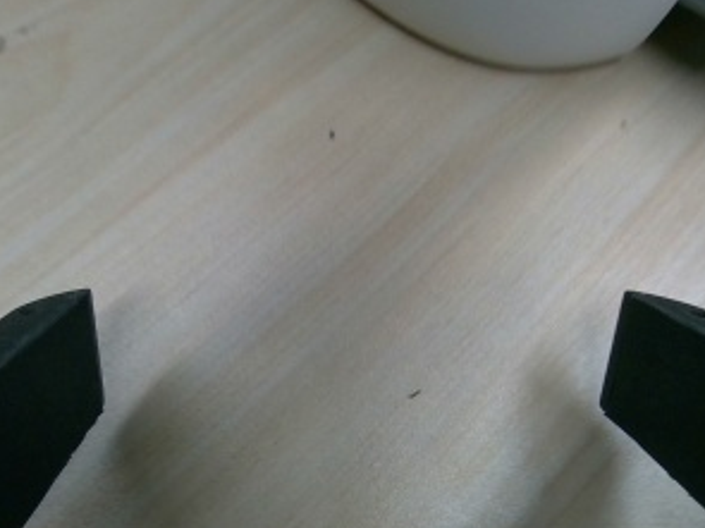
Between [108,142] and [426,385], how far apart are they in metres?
0.097

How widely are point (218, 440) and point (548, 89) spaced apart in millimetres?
118

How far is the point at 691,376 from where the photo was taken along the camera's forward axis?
0.074m

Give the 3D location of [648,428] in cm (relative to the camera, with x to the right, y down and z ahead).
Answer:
(4.4, 2.5, 8.1)

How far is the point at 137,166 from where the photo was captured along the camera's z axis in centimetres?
12.3

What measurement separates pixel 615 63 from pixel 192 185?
0.116 metres

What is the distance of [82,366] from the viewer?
0.241 feet

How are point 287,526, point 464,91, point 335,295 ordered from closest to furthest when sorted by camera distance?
1. point 287,526
2. point 335,295
3. point 464,91

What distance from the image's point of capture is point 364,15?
15.0 cm

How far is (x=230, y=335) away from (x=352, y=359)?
0.026 meters

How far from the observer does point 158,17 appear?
0.483 ft

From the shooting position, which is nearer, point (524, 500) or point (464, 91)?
point (524, 500)

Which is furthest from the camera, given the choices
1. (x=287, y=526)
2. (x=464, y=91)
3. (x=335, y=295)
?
(x=464, y=91)

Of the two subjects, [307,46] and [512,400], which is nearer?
[512,400]

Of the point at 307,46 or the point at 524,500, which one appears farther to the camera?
the point at 307,46

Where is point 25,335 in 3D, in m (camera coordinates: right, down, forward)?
(-0.042, 0.009, 0.062)

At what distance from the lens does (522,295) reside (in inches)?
4.45

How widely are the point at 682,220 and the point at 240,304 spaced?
10.1 cm

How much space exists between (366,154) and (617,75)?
0.234 feet

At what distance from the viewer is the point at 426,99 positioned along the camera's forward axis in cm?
13.7

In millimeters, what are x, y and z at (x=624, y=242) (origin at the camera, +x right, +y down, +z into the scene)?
(60, -5, 120)

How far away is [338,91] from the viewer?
0.449 ft

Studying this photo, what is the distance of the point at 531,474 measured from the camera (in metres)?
0.097
